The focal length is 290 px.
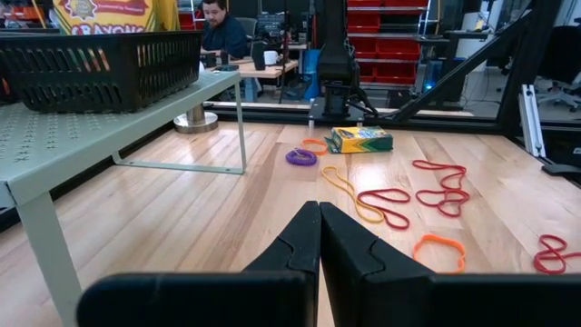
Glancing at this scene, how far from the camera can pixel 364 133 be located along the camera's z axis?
557 mm

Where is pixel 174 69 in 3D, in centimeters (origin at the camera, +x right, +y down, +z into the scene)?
(-10.7, -8.7, 26.5)

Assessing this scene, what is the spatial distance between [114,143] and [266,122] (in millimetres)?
523

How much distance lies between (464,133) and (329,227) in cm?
65.1

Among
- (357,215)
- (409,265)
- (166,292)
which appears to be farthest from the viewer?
(357,215)

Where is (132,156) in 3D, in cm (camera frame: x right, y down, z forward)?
(-28.1, -1.6, 51.4)

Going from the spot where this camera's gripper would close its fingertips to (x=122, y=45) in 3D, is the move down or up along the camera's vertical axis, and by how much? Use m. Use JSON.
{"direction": "up", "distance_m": 0.098}

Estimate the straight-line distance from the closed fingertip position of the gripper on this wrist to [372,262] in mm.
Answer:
47

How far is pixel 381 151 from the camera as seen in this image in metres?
0.534

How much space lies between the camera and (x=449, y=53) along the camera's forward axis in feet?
10.985

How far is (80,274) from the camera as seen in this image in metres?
0.271

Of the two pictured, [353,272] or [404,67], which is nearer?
[353,272]

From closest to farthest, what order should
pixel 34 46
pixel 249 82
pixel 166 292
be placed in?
pixel 166 292 → pixel 34 46 → pixel 249 82

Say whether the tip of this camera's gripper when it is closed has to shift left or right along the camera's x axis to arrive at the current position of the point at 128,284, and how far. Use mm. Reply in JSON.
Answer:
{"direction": "left", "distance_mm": 30}

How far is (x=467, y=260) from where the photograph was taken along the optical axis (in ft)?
0.945

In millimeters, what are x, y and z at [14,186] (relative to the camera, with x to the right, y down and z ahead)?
(-119, 9, 124)

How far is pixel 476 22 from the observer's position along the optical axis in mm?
3331

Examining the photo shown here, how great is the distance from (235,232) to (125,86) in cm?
18.6

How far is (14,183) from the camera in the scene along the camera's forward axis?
0.124 meters

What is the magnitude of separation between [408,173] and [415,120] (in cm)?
23.8

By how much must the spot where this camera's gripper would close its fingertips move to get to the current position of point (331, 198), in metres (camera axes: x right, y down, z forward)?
(0.042, 0.024, 0.283)

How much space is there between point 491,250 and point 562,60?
14.727 feet

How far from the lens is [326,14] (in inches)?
21.93

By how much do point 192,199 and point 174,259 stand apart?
0.370 ft

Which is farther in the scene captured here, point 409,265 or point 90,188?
point 90,188

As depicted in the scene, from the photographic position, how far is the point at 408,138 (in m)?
0.599

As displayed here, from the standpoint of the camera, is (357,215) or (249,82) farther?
(249,82)
